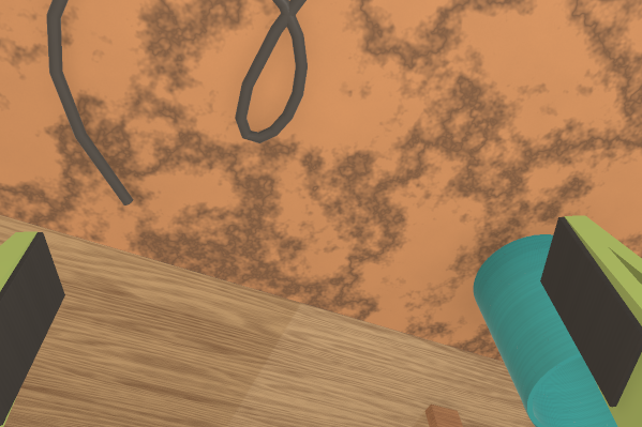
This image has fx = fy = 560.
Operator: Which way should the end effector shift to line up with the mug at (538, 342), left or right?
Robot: Right.
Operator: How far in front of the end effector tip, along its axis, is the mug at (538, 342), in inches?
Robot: Approximately 4.7 inches.
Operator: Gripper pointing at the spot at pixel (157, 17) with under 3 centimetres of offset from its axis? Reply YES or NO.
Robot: NO.
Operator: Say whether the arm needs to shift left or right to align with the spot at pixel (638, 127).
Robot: Right.
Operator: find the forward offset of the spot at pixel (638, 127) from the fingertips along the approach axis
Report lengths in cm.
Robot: Approximately 20.0 centimetres.
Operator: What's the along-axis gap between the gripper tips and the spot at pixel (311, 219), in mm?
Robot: Approximately 191 millimetres.
